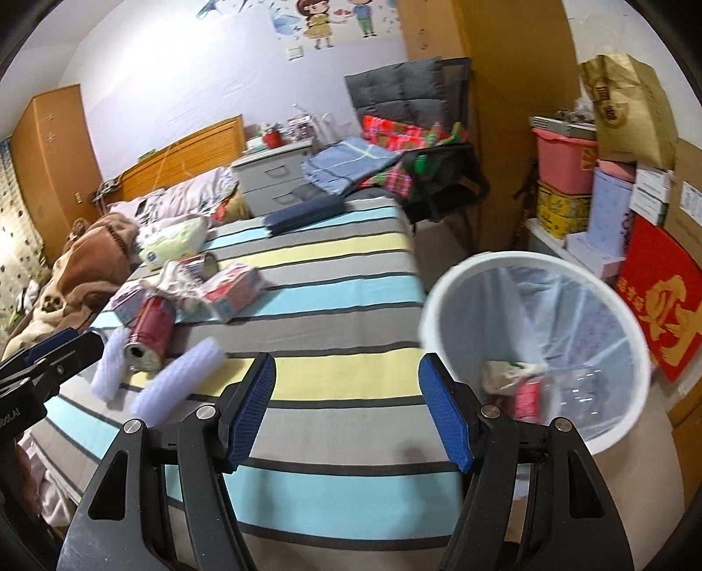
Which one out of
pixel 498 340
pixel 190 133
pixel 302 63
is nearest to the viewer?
pixel 498 340

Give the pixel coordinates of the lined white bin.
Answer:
[614, 308]

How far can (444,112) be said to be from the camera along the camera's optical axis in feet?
1.934

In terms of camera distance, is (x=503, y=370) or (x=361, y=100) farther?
(x=361, y=100)

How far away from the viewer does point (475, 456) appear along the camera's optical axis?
5.8 centimetres

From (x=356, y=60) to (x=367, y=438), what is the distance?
167.1 centimetres

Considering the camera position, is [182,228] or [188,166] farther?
[188,166]

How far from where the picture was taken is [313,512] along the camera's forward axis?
11.9cm

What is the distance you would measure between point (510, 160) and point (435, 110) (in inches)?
14.47

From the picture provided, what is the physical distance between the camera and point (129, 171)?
4.382ft

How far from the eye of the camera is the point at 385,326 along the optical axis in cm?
23.2

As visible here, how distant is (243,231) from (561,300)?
20.63 inches

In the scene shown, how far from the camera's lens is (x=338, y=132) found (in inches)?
49.34

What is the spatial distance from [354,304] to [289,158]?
1030mm

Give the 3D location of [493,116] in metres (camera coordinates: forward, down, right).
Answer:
(0.649, -0.575, 0.492)

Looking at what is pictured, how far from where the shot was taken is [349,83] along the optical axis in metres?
0.748

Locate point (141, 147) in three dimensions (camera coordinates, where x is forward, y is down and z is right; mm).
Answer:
(1305, -1017, -1443)

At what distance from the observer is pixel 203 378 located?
0.205 m
